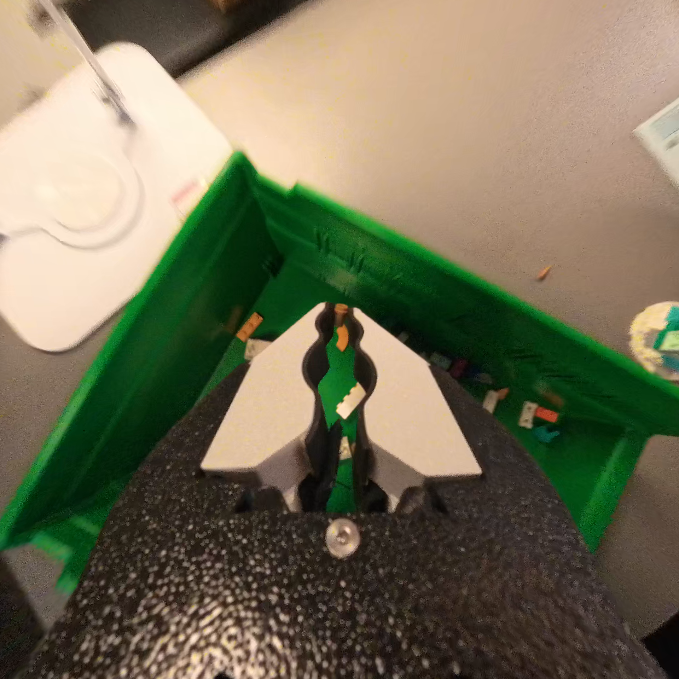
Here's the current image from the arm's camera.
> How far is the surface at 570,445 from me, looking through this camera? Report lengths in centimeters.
Estimated at 21.2 cm.
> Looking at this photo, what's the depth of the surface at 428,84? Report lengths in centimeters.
24.7 cm from the camera.
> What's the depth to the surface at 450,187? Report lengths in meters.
Looks like 0.243 m.
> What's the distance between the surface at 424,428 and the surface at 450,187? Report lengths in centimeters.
I'd say 23.9 cm.
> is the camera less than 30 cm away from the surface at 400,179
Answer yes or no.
yes
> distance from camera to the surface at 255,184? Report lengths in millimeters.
The surface at 255,184 sits about 150 mm away.
